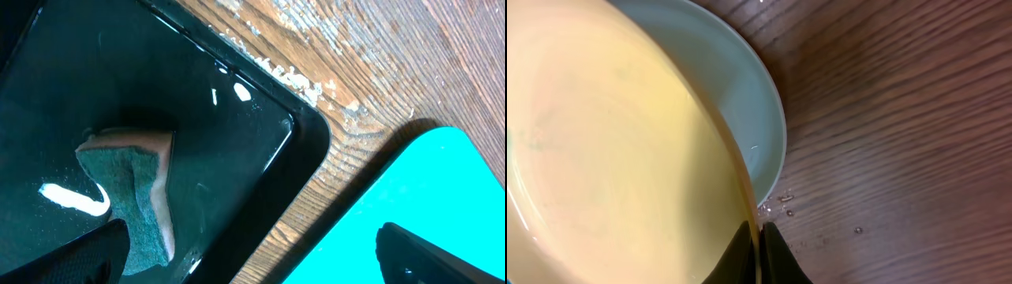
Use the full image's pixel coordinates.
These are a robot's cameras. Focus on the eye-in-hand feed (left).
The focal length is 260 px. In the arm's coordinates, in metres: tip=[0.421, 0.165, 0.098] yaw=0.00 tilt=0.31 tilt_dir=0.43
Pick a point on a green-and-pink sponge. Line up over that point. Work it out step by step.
Green-and-pink sponge: at (135, 189)
Spot straight below the gripper: (214, 145)
Offset right in the picture ≈ -0.052 m
Offset up in the picture ≈ -0.015 m
Picture right, in the arm's axes = (cos(yaw), sin(yaw)) = (cos(0.00), sin(0.00)) = (1.000, 0.000)
Picture up, in the arm's axes = (-sin(yaw), cos(yaw)) = (0.000, 1.000)
Move = offset right × picture right + offset up × picture up = -0.052 × (1.000, 0.000) + (-0.015) × (0.000, 1.000) = (-0.052, -0.015) m
Target = tip + move = (0.421, 0.165) + (-0.052, -0.015) = (0.369, 0.150) m
Length of the move = √((-0.052)² + (-0.015)²) = 0.054 m
Lined up to begin with (within 0.02 m)? 0.054 ≥ 0.02, so no
